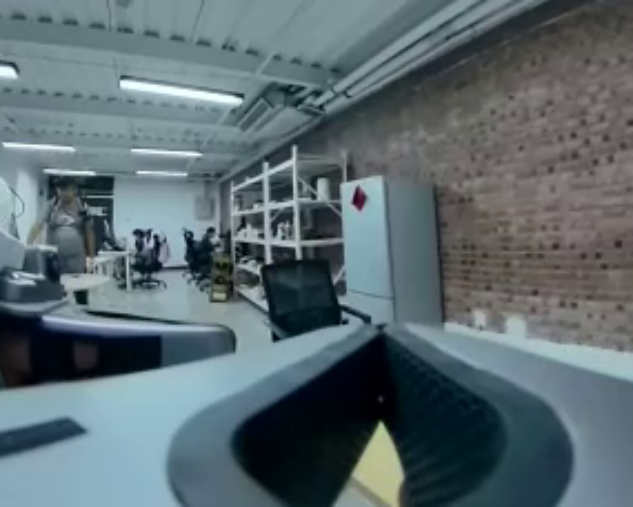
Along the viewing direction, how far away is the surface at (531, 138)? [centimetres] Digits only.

164.6

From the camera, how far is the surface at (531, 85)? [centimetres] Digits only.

156.2

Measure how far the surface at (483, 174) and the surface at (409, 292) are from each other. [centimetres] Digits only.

94.9

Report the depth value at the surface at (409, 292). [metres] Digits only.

2.264

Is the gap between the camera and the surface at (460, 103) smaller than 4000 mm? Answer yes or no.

yes

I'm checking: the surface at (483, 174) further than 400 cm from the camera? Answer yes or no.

no

